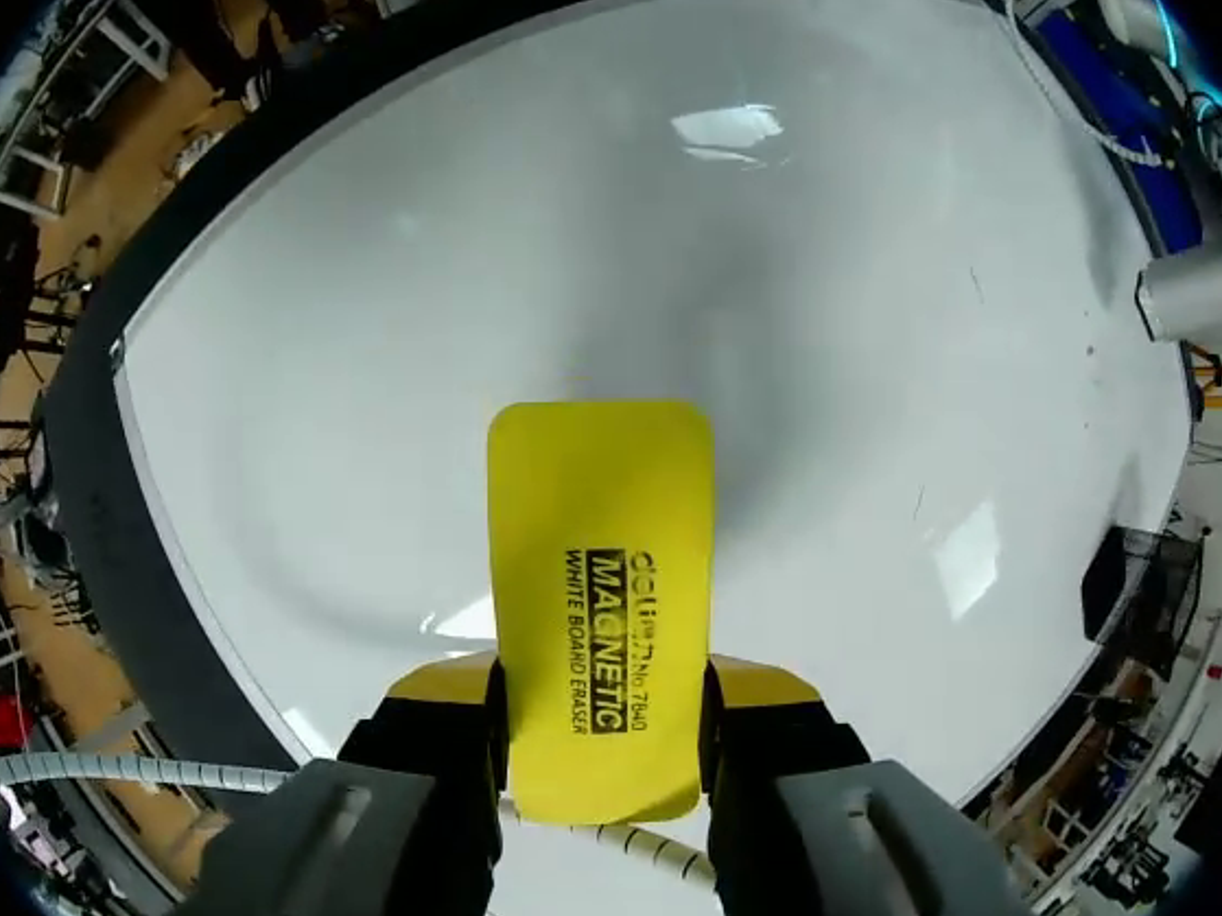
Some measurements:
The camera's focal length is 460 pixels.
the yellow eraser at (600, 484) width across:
0.043 meters.
